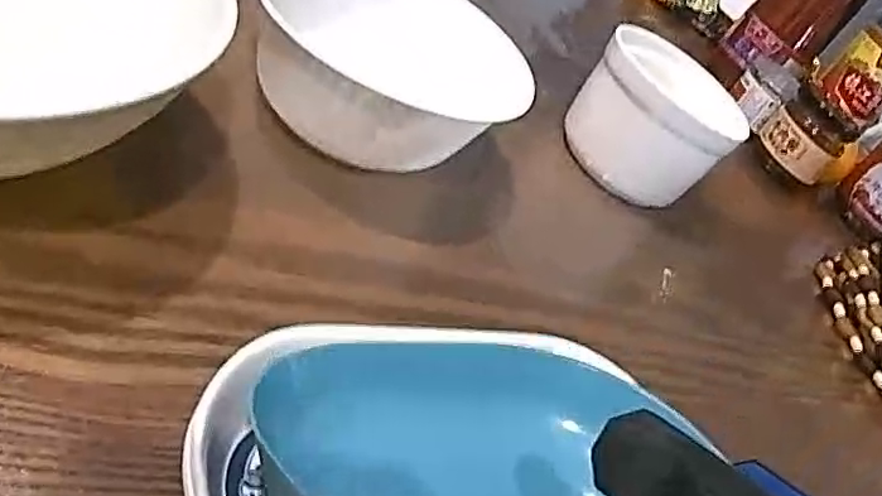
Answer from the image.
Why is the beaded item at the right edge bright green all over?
It isn't green; its beads are brown, dark and cream.
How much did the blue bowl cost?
The photo doesn't show what the blue bowl cost.
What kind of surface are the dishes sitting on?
A brown wood-grain tabletop
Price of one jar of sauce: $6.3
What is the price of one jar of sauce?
$6.3
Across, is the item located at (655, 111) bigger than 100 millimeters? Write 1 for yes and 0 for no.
0
